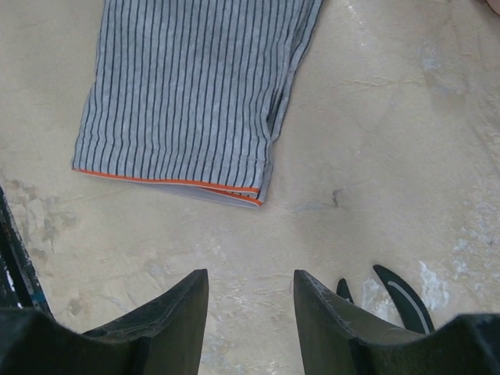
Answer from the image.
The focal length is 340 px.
The side-to-side move that centers the gripper on the grey striped underwear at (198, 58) is 1.5 in left.
The z-distance from the camera to the grey striped underwear is 10.5 in.
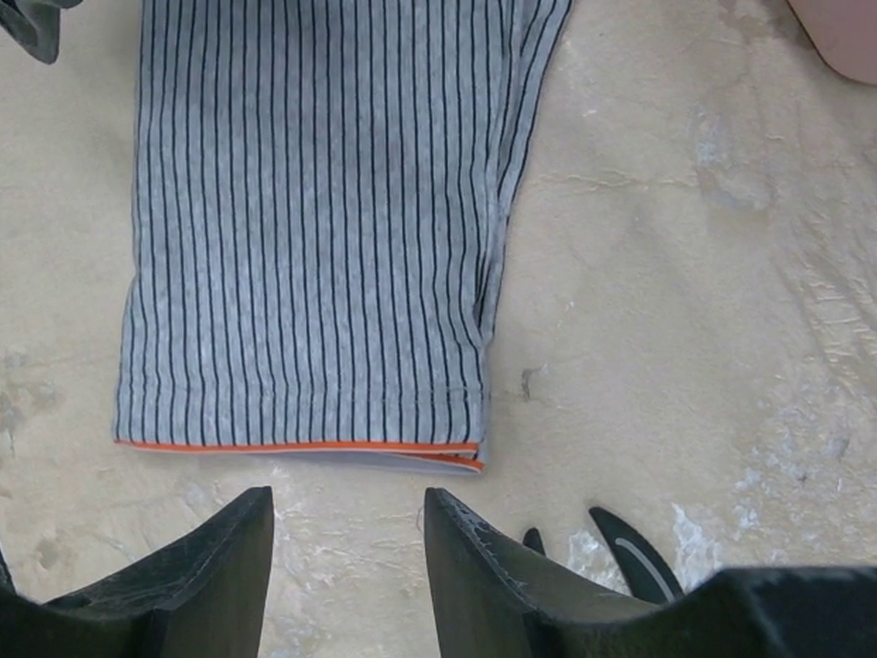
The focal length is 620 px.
The side-to-side move that centers the gripper on the grey striped underwear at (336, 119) is 0.1 in left.
The z-distance from the camera to the grey striped underwear is 10.4 in.
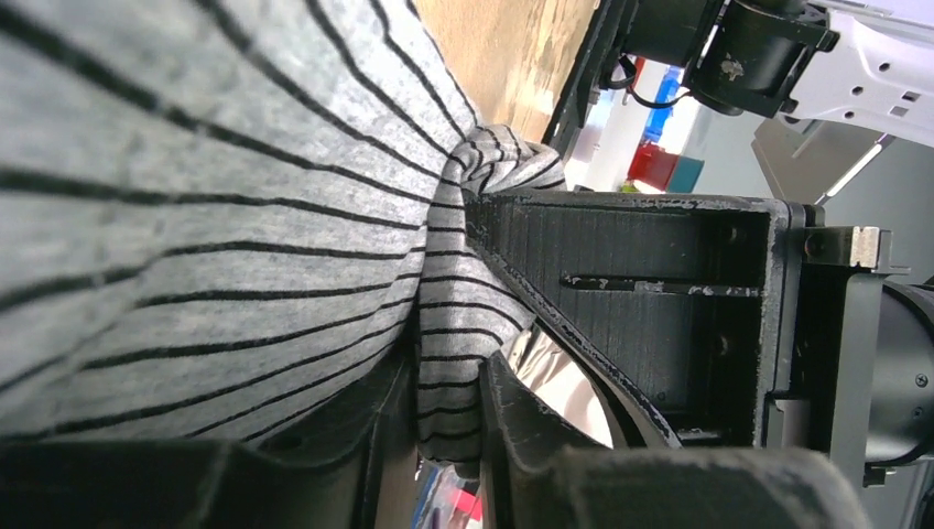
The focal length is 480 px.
The side-to-side move that centers the gripper on the striped cloth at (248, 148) is 0.8 in left.
The z-distance from the camera to the striped cloth is 2.4 in.
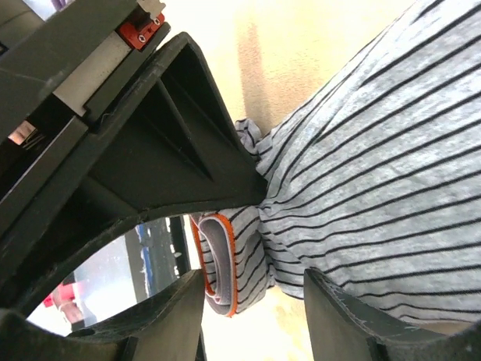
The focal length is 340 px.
The side-to-side move that centers the gripper on the striped cloth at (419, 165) is 2.1 in right.
The z-distance from the camera to the striped cloth is 4.1 in.
